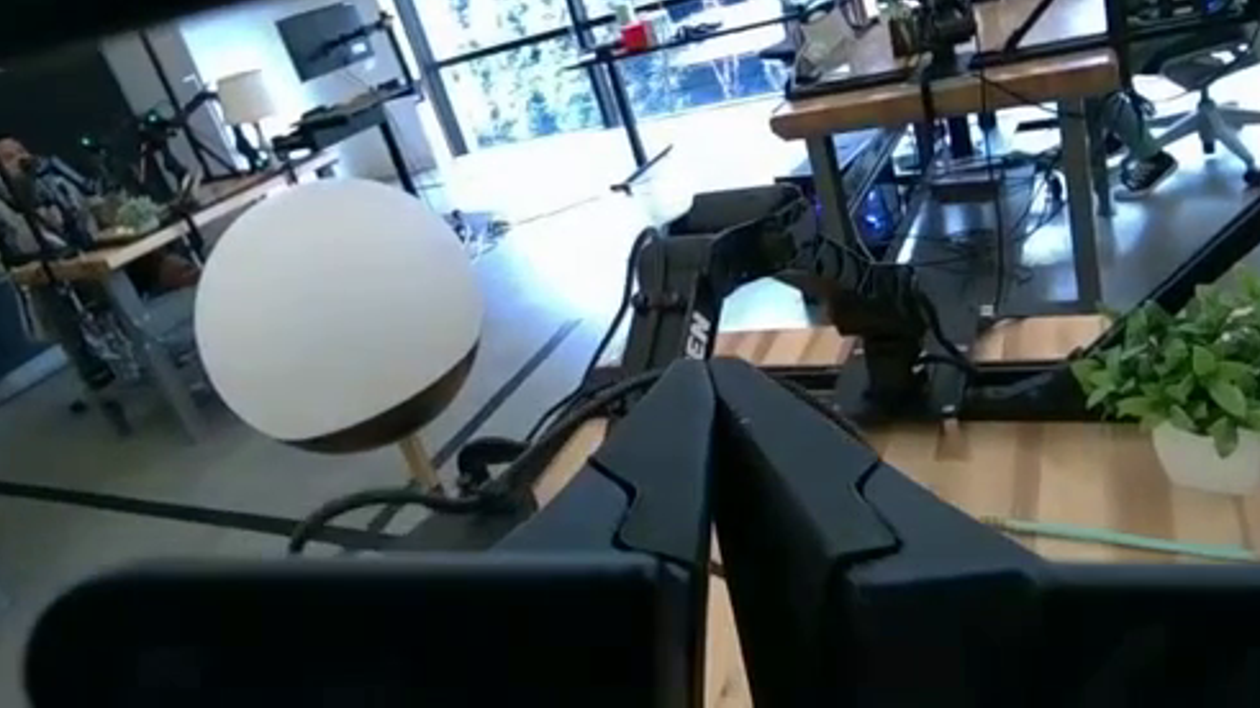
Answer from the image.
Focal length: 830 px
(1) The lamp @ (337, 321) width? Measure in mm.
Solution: About 190 millimetres.
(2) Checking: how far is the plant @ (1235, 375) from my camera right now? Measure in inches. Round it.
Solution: About 21 inches.
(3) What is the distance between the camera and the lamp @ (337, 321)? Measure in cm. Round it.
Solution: About 56 centimetres.
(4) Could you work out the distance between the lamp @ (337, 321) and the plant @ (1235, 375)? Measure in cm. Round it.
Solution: About 60 centimetres.
